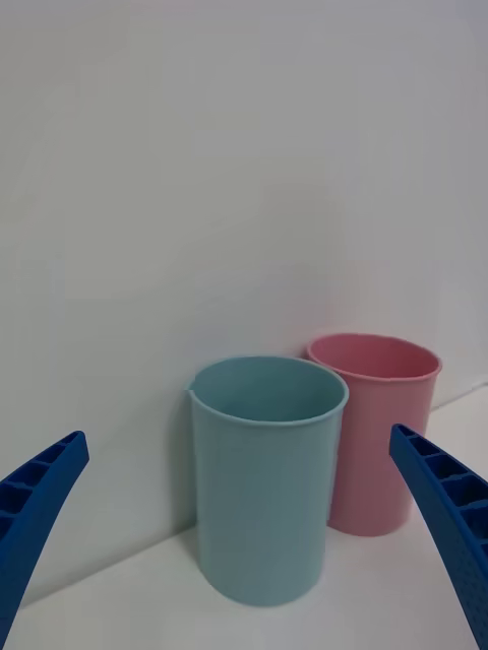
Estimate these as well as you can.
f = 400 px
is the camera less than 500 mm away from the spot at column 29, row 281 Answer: Yep.
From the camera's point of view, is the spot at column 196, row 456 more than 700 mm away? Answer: Nope.
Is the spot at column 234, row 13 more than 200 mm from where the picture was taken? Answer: Yep.
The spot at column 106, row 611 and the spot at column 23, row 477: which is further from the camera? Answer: The spot at column 106, row 611.
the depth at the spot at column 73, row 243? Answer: 364 mm.
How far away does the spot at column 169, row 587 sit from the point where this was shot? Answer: 435 mm.
